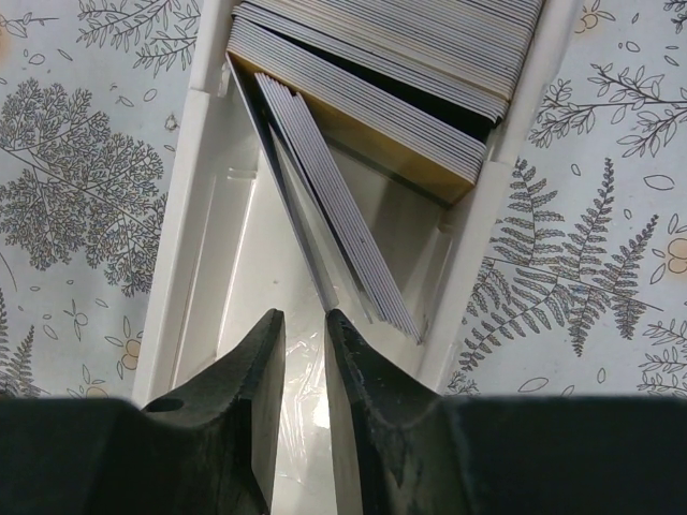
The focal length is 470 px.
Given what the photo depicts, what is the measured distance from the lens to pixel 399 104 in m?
0.13

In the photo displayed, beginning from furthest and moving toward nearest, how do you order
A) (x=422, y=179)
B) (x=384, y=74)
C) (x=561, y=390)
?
(x=561, y=390), (x=422, y=179), (x=384, y=74)

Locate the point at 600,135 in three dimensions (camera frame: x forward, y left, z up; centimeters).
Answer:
(18.3, -9.7, 4.6)

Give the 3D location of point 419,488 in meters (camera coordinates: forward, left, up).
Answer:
(0.044, -0.007, -0.022)

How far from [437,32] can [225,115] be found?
0.07m

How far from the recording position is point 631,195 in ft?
0.61

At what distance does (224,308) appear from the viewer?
0.678 ft

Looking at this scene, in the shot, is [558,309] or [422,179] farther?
[558,309]

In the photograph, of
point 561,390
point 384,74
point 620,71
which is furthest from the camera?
point 561,390

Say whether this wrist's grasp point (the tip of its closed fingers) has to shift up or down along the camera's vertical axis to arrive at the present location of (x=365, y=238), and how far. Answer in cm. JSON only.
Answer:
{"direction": "up", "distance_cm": 2.6}

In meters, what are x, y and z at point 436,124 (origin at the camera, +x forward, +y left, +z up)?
(0.133, -0.026, 0.037)

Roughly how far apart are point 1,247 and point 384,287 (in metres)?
0.20

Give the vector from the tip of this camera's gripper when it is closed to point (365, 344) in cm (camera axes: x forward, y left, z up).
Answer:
(-3.8, -1.8, -0.1)

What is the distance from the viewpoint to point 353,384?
0.280 ft

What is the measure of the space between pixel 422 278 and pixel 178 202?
0.10 metres

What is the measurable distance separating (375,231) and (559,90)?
87mm

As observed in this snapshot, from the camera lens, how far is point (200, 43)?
0.14 m

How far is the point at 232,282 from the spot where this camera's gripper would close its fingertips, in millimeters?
68

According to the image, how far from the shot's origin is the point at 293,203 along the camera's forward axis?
5.86 inches

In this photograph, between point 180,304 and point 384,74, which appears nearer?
point 384,74

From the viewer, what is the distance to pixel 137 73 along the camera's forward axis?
7.85 inches

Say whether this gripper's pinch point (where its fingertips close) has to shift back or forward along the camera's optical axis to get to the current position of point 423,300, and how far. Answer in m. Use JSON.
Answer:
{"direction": "forward", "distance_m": 0.047}

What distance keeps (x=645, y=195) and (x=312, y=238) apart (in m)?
0.13

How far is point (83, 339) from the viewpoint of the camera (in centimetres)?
22.3

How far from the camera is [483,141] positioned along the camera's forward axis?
0.447ft

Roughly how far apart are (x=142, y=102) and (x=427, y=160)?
0.14m

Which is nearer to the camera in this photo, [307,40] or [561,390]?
[307,40]
